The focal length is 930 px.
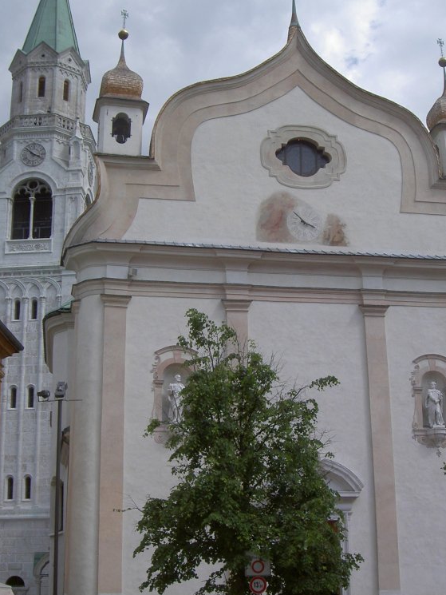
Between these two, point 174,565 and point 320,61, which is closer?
point 174,565

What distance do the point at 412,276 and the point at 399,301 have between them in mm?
901

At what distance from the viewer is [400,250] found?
28501 mm

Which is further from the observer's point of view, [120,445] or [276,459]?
[120,445]

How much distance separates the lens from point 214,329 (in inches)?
763

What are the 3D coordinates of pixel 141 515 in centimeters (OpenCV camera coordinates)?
(-219, 585, 2488)

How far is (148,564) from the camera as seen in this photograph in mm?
24357

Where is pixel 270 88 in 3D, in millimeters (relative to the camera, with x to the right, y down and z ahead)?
(1534, -6679, 29788)

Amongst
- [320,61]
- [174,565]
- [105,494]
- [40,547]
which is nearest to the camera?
[174,565]

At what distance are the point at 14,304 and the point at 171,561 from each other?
51.3 metres

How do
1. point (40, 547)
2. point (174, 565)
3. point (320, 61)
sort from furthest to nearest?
point (40, 547), point (320, 61), point (174, 565)

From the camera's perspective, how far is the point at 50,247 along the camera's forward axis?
6818cm

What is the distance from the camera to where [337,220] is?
28525 millimetres

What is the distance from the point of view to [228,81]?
2940 cm

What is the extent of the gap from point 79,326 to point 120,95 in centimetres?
746

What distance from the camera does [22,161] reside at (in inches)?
2840

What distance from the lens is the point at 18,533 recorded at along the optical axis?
61.2 m

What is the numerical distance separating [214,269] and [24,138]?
5028 cm

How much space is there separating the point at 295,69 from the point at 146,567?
53.1 feet

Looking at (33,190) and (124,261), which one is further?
(33,190)

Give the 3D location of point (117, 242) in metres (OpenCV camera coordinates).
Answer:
(-3.00, -1.57, 26.64)

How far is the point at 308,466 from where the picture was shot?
1829cm

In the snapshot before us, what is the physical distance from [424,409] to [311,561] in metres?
11.1
